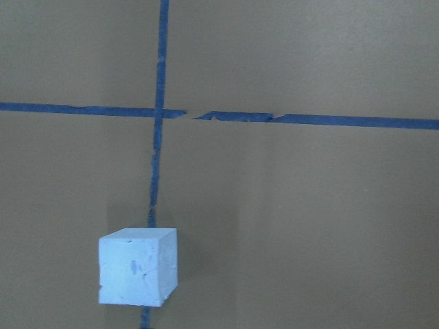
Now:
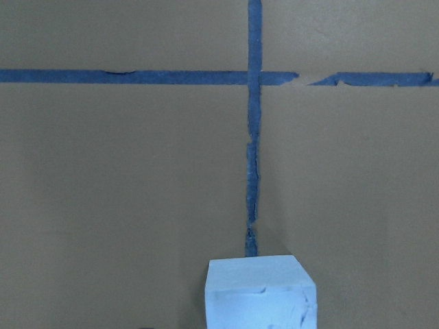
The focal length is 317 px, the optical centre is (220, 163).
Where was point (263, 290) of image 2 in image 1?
[130, 241]
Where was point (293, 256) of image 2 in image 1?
[176, 229]
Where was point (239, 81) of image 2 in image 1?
[149, 115]
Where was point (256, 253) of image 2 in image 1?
[154, 226]
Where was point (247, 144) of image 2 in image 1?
[152, 156]
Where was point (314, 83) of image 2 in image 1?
[196, 118]
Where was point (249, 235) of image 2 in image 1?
[150, 214]
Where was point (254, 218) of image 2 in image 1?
[154, 204]
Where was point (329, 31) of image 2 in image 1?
[207, 84]
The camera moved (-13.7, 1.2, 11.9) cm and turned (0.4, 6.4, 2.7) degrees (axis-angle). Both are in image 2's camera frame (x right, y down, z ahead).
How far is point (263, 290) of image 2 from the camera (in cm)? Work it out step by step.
In image 1: (130, 241)
Lens distortion: small
Corrected for the turn = (130, 241) rotated by (-0.4, -6.4, -2.7) degrees = (94, 252)
Shift in x = 94 - 263 = -169 px
Pixels from centre = 94 - 220 = -126 px
Depth = (focal length * move right - pixels from centre * move ahead) / shift = (317 * (-13.7) - (-126) * 11.9) / (-169) = (-4342.9 - (-1499.4)) / (-169) = -2843.5 / (-169) = 16.8 cm
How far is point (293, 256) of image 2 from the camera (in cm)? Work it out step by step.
In image 1: (176, 229)
Lens distortion: small
Corrected for the turn = (176, 229) rotated by (-0.4, -6.4, -2.7) degrees = (142, 236)
Shift in x = 142 - 293 = -151 px
Pixels from centre = 142 - 220 = -78 px
Depth = (focal length * move right - pixels from centre * move ahead) / shift = (317 * (-13.7) - (-78) * 11.9) / (-151) = (-4342.9 - (-928.2)) / (-151) = -3414.7 / (-151) = 22.6 cm
